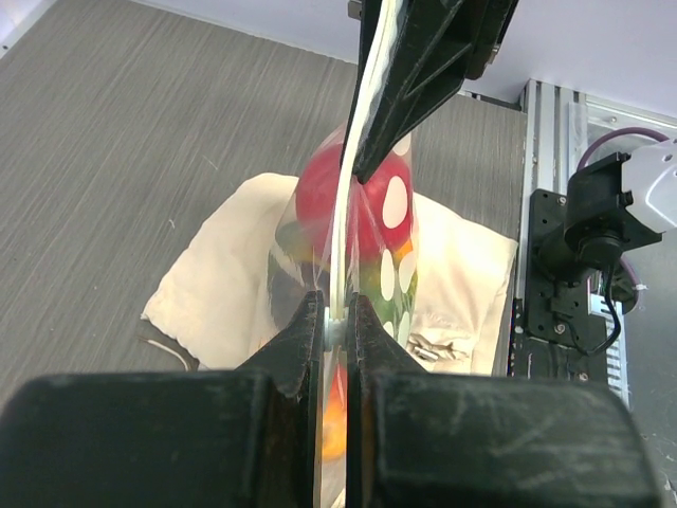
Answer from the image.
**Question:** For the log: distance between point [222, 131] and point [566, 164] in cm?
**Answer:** 47 cm

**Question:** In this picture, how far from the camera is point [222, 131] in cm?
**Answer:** 53 cm

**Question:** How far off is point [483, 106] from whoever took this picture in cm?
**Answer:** 60 cm

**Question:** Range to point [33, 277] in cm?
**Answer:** 42 cm

